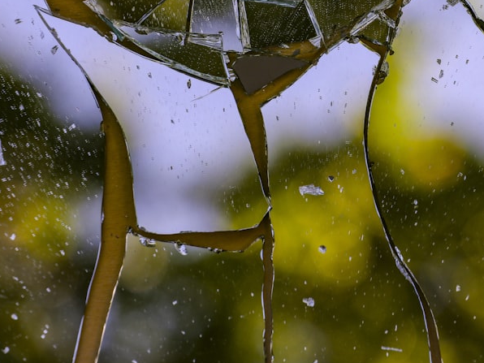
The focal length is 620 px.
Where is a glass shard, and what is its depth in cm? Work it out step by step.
Pixel: (172, 135)
Edges: (44, 13), (239, 227)
Size in pixels = √((239 - 44)² + (227 - 13)²) = 290 px
Physical size ≈ 6.8 cm
Depth = focal length × physical size / size in pixels = 620 × 6.8 / 290 = 14.5 cm
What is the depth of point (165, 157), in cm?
14.5
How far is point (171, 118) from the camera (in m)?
0.144
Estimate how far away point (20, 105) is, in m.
0.143
